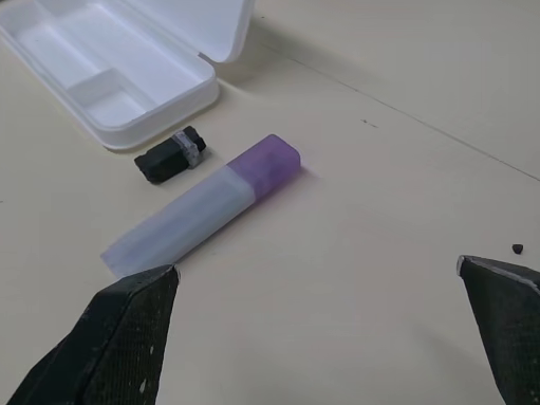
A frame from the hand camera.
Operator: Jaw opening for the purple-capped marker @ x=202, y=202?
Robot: around 2.7 centimeters
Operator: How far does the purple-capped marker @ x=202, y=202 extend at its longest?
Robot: around 11.6 centimeters
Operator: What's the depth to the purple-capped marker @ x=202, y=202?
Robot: around 21.7 centimeters
